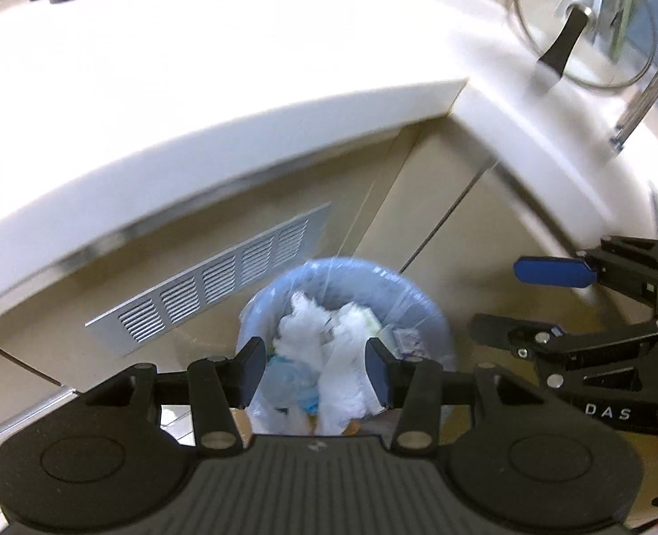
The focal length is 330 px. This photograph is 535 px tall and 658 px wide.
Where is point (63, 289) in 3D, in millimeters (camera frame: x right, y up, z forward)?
(-152, -14, 148)

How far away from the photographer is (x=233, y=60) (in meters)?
0.149

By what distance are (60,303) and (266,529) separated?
19.2cm

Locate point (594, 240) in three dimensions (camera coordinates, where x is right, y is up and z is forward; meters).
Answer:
(0.198, 0.019, 0.190)

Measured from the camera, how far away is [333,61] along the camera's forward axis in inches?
6.74

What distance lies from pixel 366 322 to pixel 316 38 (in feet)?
0.979

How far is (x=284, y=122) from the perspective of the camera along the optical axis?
0.143 metres

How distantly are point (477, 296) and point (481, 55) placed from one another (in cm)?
26.9

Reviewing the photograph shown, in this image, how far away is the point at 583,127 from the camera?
0.293 meters

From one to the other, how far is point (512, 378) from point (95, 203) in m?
0.154

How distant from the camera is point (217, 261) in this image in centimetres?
24.7

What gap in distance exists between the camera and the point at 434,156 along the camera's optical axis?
30.6 centimetres

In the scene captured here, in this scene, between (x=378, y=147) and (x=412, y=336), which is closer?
(x=378, y=147)

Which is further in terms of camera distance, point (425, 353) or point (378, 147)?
point (425, 353)

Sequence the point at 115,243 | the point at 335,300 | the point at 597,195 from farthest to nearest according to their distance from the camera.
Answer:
1. the point at 335,300
2. the point at 597,195
3. the point at 115,243

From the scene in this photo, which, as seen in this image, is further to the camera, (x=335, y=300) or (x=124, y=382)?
(x=335, y=300)

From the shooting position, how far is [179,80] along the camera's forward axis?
0.427 feet

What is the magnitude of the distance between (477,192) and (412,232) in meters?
0.106

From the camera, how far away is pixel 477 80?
0.730ft

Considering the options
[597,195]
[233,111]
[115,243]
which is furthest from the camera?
[597,195]

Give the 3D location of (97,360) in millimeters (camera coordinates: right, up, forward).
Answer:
(-197, -81, 228)

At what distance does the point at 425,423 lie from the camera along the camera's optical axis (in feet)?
0.219

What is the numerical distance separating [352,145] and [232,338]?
28.3cm
